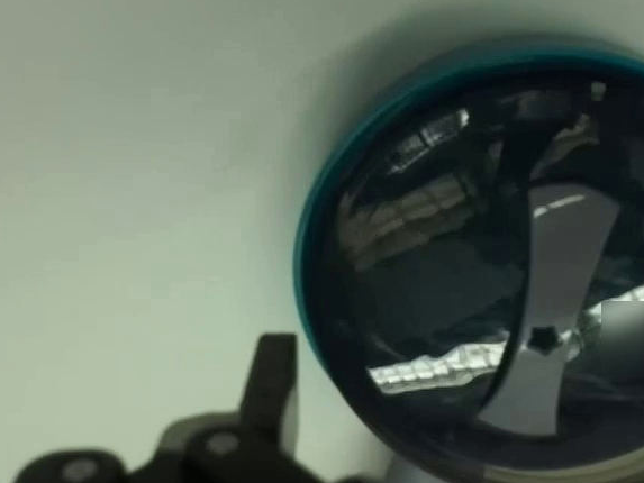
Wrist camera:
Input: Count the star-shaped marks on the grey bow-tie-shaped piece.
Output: There is one star-shaped mark on it.
Input: Tell me how far into the scene the shallow teal-sided pan at pixel (309,243) sits, measured from the camera. Measure in cm.
Output: It's 19.0 centimetres away.
Input: How much distance separates the camera from the spot at pixel (438,264), in cm?
Output: Close to 18.4 centimetres.
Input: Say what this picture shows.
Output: It shows a round, glossy dark object with a teal rim and a grey bow-tie-shaped piece across it, on a pale surface, with part of a dark gripper at the bottom.
Input: I wonder if the surface at (254,400) is further away from the camera than the surface at (297,173). Yes or no?
Output: no
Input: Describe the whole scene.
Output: A round object with a teal rim and a shiny dark face sits on a plain pale surface, partly cut off by the right side of the picture. A grey piece that is narrow in the middle and wider at its ends lies across the dark face, which also shows bright reflections. Blurry dark parts of a gripper stick up at the lower left.
